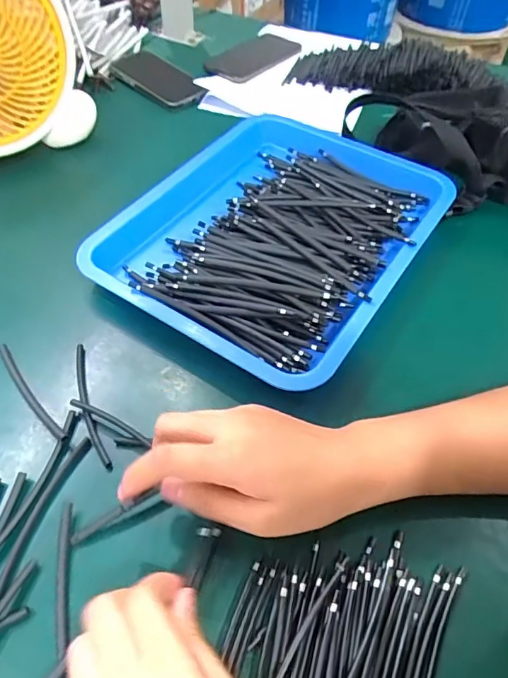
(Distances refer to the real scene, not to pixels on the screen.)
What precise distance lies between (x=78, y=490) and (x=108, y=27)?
0.715 meters

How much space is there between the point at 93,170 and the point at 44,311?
0.263 m

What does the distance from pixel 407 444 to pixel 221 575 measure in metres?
0.148

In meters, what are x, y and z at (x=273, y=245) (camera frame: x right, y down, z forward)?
(0.018, -0.086, 0.449)

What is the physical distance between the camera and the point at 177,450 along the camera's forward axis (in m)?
0.275

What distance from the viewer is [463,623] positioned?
11.85 inches

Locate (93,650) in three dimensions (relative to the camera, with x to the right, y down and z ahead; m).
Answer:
(-0.080, 0.156, 0.244)

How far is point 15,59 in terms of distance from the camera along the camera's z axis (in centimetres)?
50.9

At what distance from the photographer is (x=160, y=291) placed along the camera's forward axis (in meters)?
0.428

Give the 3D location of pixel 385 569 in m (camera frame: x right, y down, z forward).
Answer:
(0.083, 0.145, 0.307)

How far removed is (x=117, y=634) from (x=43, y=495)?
13.8 cm

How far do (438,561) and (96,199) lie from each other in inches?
22.31

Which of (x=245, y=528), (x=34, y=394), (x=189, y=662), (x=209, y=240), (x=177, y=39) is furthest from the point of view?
(x=177, y=39)

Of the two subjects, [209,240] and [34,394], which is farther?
[209,240]

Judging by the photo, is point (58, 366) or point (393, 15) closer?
point (58, 366)

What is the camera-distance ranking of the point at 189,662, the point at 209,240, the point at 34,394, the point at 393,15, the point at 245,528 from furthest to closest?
the point at 393,15
the point at 209,240
the point at 34,394
the point at 245,528
the point at 189,662

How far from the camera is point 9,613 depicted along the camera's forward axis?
294mm

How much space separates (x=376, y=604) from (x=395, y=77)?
2.157 ft

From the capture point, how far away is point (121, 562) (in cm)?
32.0

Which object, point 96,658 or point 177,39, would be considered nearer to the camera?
point 96,658

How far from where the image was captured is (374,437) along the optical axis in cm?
32.0

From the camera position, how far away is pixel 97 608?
0.254 m

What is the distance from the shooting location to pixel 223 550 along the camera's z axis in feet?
1.072
